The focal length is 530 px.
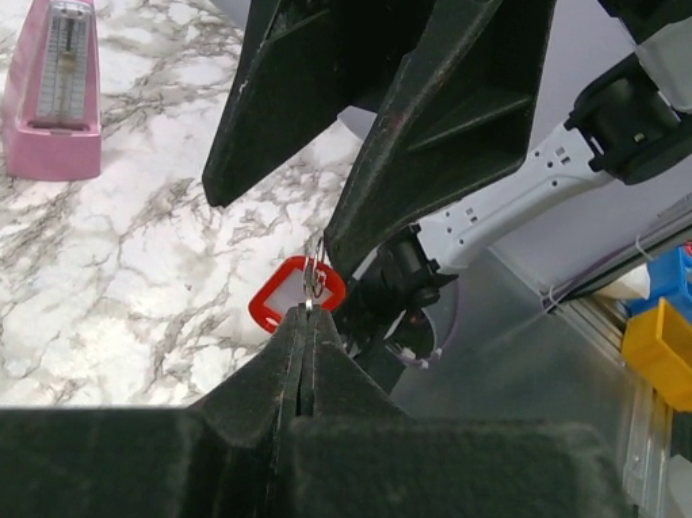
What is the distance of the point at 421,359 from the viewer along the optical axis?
0.706 metres

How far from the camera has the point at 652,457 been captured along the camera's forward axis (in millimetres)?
848

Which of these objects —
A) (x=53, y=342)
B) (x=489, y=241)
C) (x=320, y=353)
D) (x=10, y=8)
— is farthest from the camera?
(x=10, y=8)

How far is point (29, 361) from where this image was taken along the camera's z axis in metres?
0.470

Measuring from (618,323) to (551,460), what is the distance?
1082 mm

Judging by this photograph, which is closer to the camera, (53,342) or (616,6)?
(616,6)

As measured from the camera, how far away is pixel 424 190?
163mm

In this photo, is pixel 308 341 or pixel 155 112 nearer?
pixel 308 341

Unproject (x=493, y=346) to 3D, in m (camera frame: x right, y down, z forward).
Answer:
(0.218, 0.130, 0.791)

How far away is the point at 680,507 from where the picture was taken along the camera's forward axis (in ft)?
5.303

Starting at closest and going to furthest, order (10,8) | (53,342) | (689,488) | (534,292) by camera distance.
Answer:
(53,342)
(10,8)
(534,292)
(689,488)

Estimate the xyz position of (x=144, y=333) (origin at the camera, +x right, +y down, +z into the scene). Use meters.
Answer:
(-0.207, 0.076, 0.537)

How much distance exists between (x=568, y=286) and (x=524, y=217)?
0.403 meters

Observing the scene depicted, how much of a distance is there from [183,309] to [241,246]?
11.5 cm

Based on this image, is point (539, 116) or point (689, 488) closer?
point (539, 116)

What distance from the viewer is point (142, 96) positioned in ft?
2.251

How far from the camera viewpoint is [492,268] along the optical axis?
88.1cm

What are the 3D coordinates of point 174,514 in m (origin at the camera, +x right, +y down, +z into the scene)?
(-0.012, 0.018, 0.036)

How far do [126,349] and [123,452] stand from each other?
1.755 ft

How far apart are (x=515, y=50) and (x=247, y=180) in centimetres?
9.1

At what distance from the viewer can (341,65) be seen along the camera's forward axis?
19.4 centimetres

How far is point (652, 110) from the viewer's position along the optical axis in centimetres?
44.4

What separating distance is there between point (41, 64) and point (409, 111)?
46.6cm
